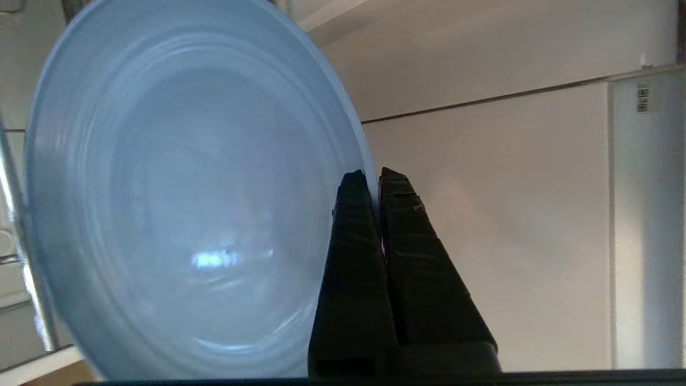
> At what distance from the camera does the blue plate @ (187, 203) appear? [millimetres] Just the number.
199
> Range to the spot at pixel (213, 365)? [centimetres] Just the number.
19
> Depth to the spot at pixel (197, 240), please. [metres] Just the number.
0.20
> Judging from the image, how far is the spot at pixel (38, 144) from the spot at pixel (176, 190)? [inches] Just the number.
3
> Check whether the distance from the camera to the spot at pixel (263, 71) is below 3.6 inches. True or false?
false
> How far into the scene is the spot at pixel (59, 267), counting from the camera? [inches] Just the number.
8
